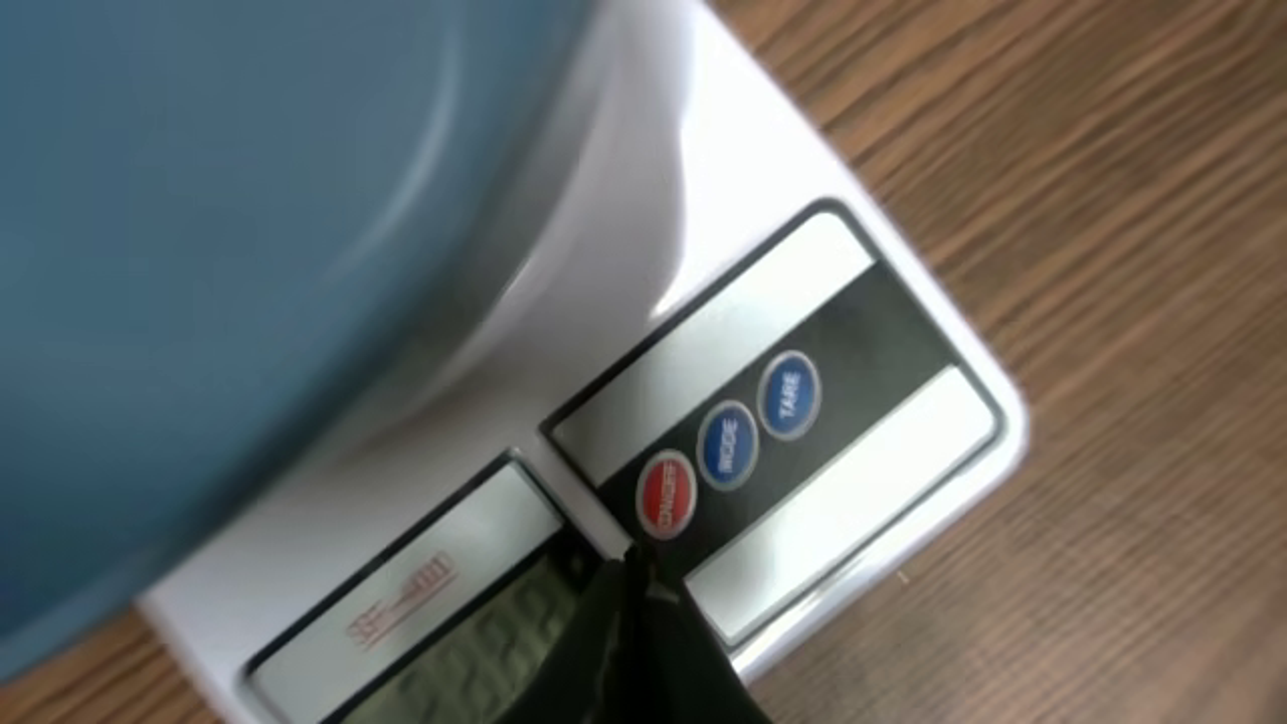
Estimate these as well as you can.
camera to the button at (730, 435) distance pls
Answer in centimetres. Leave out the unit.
11.9
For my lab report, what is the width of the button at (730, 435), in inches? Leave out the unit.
0.4
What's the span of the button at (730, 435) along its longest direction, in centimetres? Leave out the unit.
1.6
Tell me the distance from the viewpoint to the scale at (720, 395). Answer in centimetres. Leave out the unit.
11.8
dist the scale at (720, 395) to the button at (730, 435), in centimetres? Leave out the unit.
0.8
